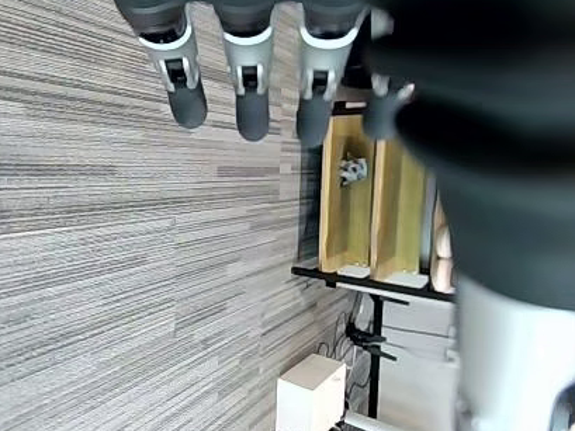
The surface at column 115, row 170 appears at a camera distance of 762 mm.
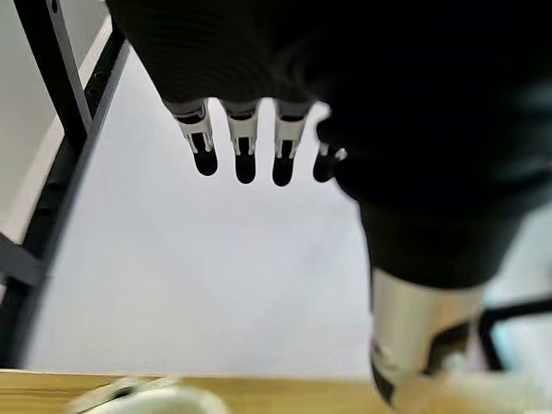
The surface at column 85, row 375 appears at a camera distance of 170 mm.
